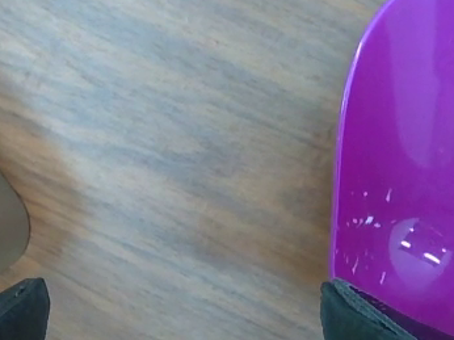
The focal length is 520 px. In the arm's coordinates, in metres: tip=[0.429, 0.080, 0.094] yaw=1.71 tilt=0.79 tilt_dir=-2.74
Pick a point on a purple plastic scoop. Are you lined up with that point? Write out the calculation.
Purple plastic scoop: at (442, 141)
Going straight down, the gripper lands at: (229, 248)
Error right in the picture ≈ 0.076 m
Error up in the picture ≈ 0.044 m
Picture right, in the arm's axes = (cos(yaw), sin(yaw)) = (cos(1.71), sin(1.71)) = (-0.139, 0.990)
Picture up, in the arm's axes = (-sin(yaw), cos(yaw)) = (-0.990, -0.139)
Move = error right × picture right + error up × picture up = 0.076 × (-0.139, 0.990) + 0.044 × (-0.990, -0.139) = (-0.054, 0.069) m
New position = tip + move = (0.429, 0.080) + (-0.054, 0.069) = (0.375, 0.149) m
Distance to move = √((-0.054)² + 0.069²) = 0.088 m
Lined up (within 0.02 m)? 0.088 ≥ 0.02, so no
